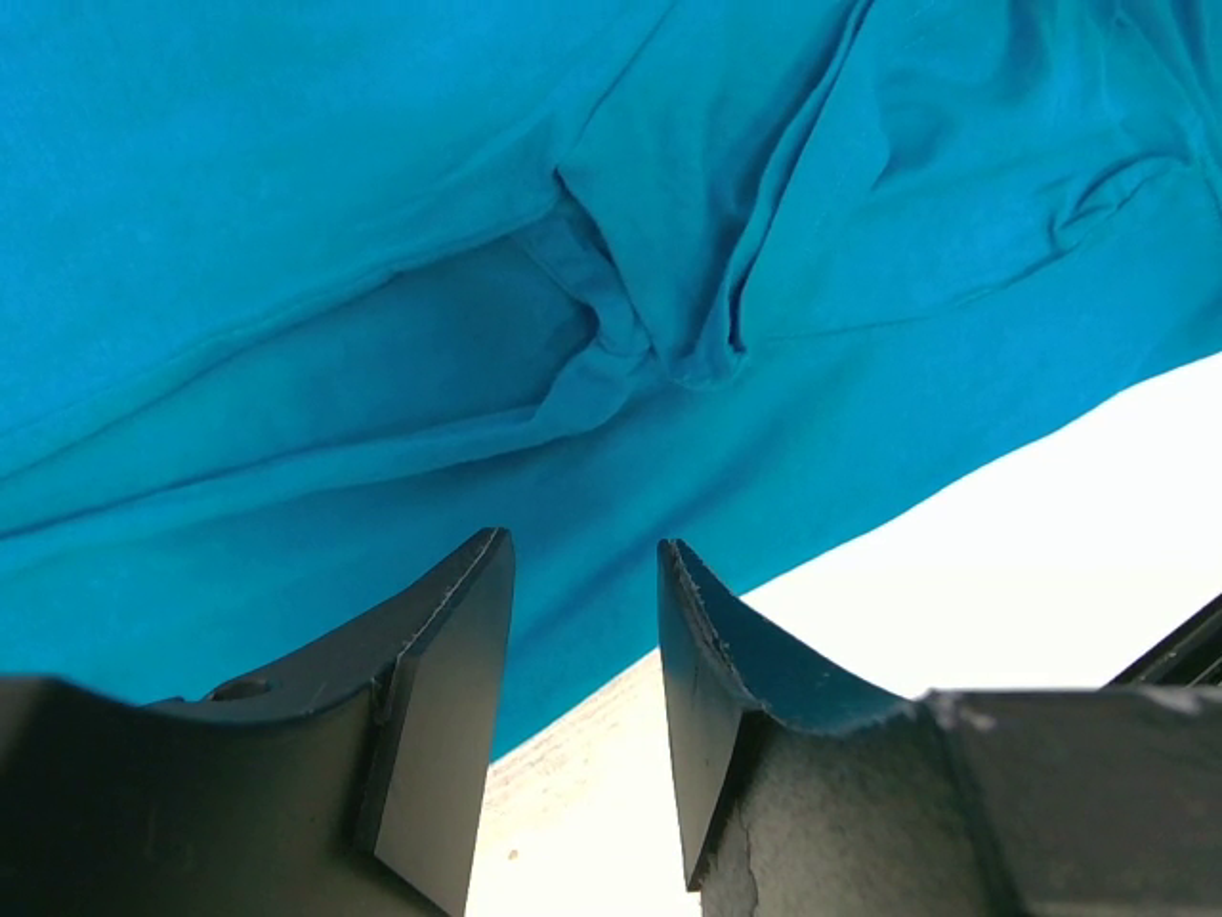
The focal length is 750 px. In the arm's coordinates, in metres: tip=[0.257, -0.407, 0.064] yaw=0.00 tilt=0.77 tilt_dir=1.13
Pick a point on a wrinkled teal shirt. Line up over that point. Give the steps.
Wrinkled teal shirt: at (285, 191)
Spot straight below the gripper: (522, 502)
Error right in the image ≈ -0.050 m
Error up in the image ≈ 0.071 m
Image right, in the arm's axes = (cos(yaw), sin(yaw)) = (cos(0.00), sin(0.00)) = (1.000, 0.000)
Image up, in the arm's axes = (-sin(yaw), cos(yaw)) = (0.000, 1.000)
Move = error right · image right + error up · image up = -0.050 · (1.000, 0.000) + 0.071 · (0.000, 1.000) = (-0.050, 0.071) m
New position = tip + move = (0.257, -0.407) + (-0.050, 0.071) = (0.207, -0.336) m
Distance to move = √((-0.050)² + 0.071²) = 0.087 m
Already lined up (within 0.02 m)? 0.087 ≥ 0.02, so no
